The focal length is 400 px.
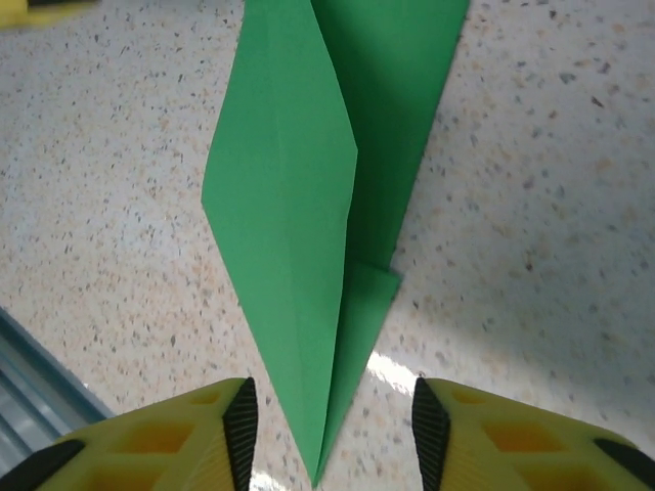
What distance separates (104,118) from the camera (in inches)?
8.82

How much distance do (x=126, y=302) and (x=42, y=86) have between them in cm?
15.2

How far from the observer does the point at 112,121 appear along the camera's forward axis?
8.72 inches

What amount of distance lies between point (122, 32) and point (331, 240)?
6.77 inches

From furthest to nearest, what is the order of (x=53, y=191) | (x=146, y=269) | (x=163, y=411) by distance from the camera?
(x=53, y=191) → (x=146, y=269) → (x=163, y=411)

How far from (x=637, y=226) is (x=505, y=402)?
81 millimetres

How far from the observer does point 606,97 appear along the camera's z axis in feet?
0.397

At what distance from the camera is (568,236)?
0.127 m

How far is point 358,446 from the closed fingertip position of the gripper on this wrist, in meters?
0.082

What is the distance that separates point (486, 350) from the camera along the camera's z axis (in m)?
0.139

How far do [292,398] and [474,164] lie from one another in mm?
120

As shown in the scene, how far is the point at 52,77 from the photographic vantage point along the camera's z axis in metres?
0.245

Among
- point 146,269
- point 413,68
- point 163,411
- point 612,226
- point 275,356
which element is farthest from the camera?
point 146,269

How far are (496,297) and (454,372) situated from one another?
1.23 inches

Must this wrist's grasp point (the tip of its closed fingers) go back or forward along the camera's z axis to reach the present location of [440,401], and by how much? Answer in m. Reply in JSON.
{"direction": "back", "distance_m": 0.017}

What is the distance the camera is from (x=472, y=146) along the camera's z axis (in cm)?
13.9

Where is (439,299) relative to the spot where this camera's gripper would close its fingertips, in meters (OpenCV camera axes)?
(0.039, -0.017, 0.052)

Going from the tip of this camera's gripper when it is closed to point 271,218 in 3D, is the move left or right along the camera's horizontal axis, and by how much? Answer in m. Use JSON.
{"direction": "left", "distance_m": 0.026}

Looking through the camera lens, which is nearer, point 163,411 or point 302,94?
point 163,411

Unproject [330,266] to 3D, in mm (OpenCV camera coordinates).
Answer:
(0, 7, 160)

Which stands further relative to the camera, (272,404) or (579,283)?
(272,404)

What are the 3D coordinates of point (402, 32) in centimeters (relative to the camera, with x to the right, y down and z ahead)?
(2.7, -8.0, 14.7)

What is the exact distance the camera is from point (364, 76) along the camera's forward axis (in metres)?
0.154

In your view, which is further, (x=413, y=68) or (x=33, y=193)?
(x=33, y=193)

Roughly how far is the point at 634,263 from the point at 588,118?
4.7cm

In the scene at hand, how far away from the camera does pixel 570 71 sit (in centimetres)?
12.5

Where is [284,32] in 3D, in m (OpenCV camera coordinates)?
(-0.018, -0.089, 0.162)
